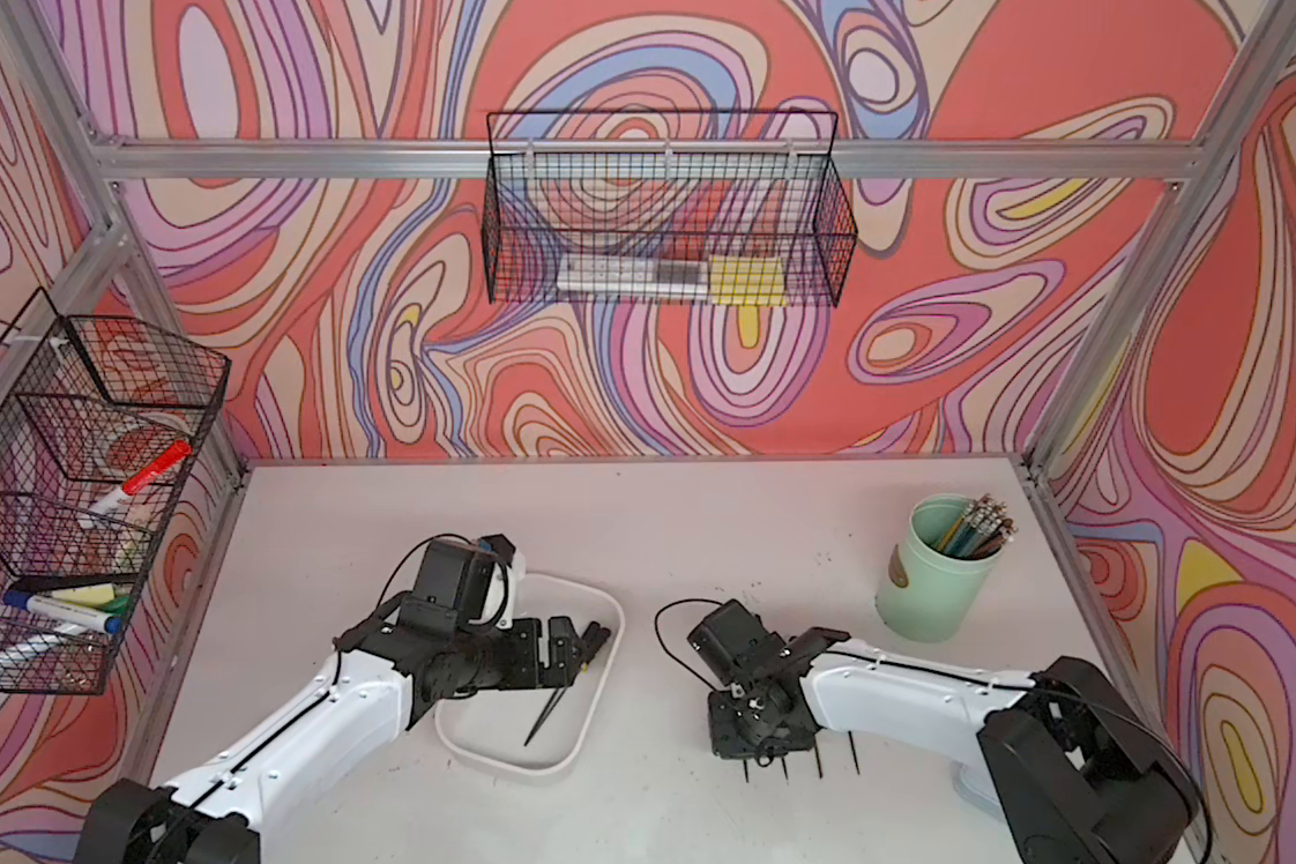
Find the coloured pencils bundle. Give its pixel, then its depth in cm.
(981, 527), 91.6 cm
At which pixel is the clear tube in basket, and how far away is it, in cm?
(670, 277), 83.4 cm
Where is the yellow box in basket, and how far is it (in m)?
(729, 270), 0.926 m
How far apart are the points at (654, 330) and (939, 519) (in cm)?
43.1
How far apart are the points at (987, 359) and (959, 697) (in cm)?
74.3
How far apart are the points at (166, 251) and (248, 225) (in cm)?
10.9
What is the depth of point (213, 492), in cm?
123.2
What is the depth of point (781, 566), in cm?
111.6
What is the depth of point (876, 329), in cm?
111.5
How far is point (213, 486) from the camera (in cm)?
123.2
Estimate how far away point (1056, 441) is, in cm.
122.0
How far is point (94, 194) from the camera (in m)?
0.916
